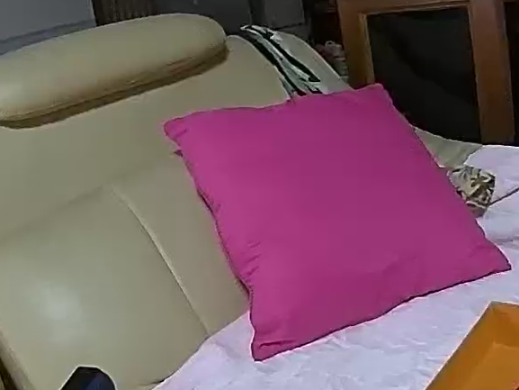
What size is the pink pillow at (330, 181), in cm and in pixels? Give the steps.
True size: about 34.8 cm
Edge pixels: (299, 97), (380, 315)
Apparent size = sqrt((380 - 299)^2 + (315 - 97)^2) = 233 px
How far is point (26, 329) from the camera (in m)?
0.644
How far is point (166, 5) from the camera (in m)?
4.479
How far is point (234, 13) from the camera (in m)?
4.561
